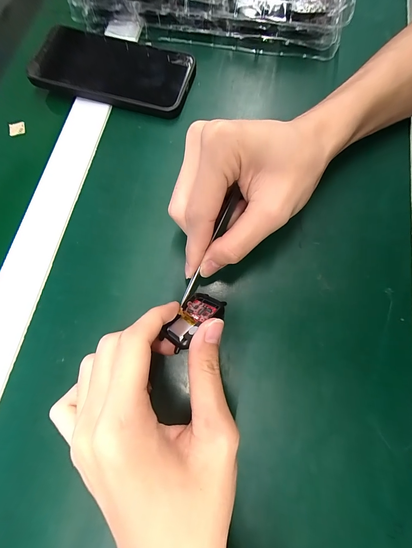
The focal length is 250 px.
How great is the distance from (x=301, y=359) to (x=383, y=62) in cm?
24.2

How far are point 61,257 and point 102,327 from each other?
0.241 feet

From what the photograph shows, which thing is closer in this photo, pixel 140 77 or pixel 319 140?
pixel 319 140

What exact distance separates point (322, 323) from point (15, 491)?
246 mm

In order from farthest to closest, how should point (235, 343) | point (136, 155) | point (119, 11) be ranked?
point (119, 11) → point (136, 155) → point (235, 343)

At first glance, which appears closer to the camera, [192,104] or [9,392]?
[9,392]

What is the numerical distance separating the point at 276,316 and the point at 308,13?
0.294 meters

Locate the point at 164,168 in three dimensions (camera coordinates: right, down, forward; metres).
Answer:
(-0.039, -0.100, 0.232)

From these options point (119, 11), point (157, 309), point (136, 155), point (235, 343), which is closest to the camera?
point (157, 309)

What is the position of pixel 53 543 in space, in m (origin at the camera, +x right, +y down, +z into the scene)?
(-0.097, 0.173, 0.158)

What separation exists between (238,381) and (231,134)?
0.165 m

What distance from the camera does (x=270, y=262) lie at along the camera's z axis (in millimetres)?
205

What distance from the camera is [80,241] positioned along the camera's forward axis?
0.703ft

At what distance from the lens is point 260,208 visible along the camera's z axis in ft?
0.520

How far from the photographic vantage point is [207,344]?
155mm

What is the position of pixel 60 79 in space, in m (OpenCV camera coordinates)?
(-0.146, -0.196, 0.248)

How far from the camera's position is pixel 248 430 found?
17.3cm

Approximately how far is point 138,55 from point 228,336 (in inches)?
11.90

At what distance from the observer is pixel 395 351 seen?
0.189 meters

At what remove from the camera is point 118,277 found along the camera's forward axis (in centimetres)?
20.5

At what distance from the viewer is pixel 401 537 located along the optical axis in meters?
0.157

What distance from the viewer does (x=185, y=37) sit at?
0.887 ft

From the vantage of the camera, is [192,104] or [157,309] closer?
[157,309]
